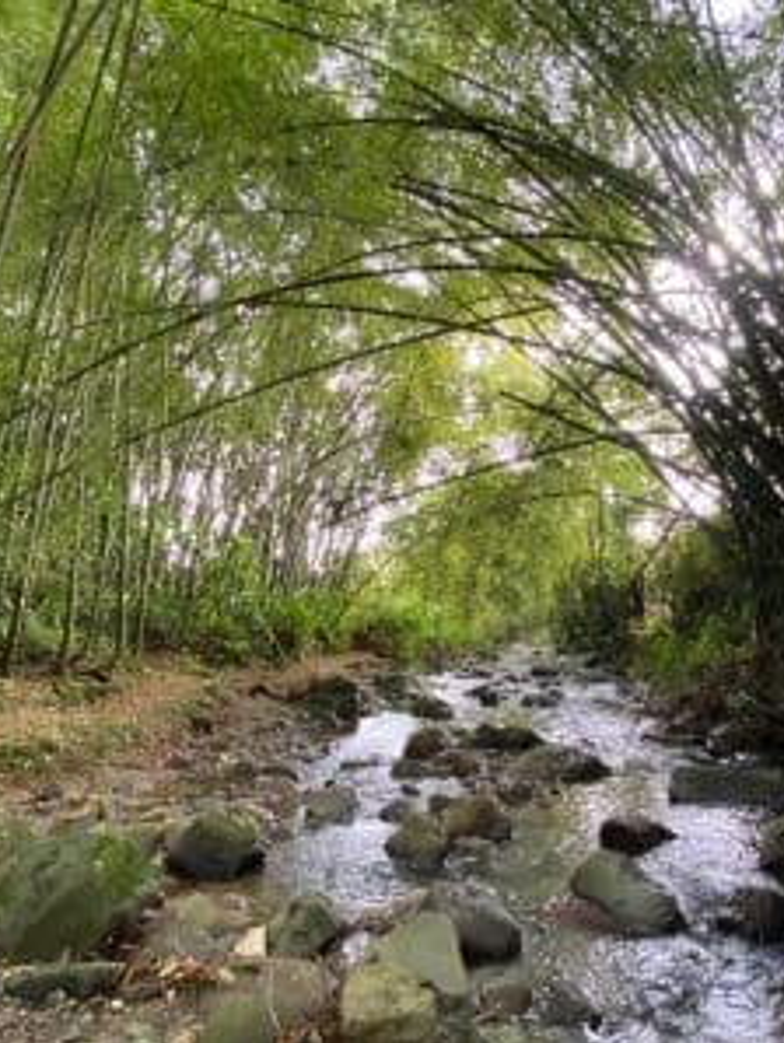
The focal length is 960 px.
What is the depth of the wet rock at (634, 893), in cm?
235.4
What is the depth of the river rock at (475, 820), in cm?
308.5
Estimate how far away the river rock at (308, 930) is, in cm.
201.8
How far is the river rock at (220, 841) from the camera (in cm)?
251.4
